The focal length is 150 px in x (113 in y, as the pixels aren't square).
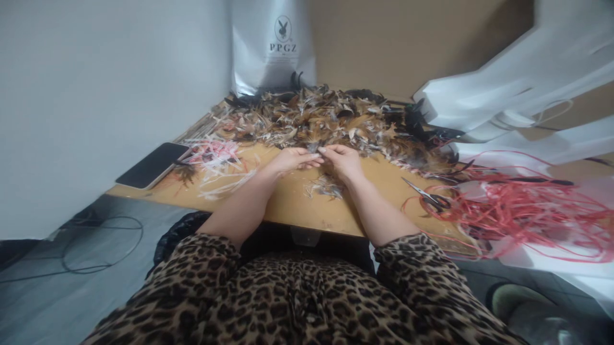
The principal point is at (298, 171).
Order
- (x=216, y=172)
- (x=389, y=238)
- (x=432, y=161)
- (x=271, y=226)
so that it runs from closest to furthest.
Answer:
(x=389, y=238), (x=216, y=172), (x=432, y=161), (x=271, y=226)

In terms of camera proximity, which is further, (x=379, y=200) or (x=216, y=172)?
(x=216, y=172)

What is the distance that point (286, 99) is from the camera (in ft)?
1.595

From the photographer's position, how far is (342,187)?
38.6 cm

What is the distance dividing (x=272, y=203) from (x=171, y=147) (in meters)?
0.335

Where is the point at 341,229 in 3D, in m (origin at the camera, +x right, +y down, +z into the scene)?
(0.093, 0.166, 0.324)

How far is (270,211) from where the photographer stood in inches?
13.55

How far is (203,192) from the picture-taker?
34.3 cm

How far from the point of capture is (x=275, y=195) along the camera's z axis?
0.362 metres

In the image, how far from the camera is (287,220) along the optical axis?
1.082 feet

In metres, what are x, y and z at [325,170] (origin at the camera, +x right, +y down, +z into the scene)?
(0.076, -0.001, 0.410)

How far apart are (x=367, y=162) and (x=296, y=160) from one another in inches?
10.06

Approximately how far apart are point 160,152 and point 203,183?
0.577 feet

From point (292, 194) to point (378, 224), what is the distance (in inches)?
7.49

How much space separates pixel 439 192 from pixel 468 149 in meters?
0.196

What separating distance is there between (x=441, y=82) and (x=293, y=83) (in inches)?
23.00

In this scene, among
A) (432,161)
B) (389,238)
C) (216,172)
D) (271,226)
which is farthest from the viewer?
(271,226)

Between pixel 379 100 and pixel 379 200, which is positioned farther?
pixel 379 100

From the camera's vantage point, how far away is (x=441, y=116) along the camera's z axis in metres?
0.544

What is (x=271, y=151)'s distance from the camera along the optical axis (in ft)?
1.413

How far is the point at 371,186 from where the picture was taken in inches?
11.71

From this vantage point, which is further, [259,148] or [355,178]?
[259,148]

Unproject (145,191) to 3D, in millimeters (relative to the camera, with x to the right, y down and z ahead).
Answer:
(-330, 60, 328)
